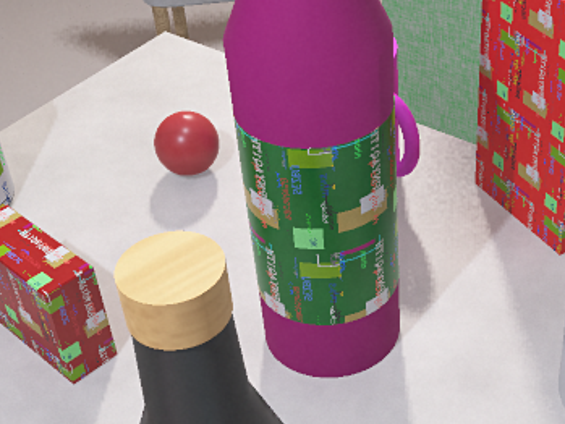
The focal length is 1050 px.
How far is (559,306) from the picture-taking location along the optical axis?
58.3 cm

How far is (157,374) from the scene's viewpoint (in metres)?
0.295

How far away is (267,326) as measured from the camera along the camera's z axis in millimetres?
563

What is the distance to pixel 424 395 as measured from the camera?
542 millimetres

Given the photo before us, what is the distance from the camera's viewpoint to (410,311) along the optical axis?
1.940 feet
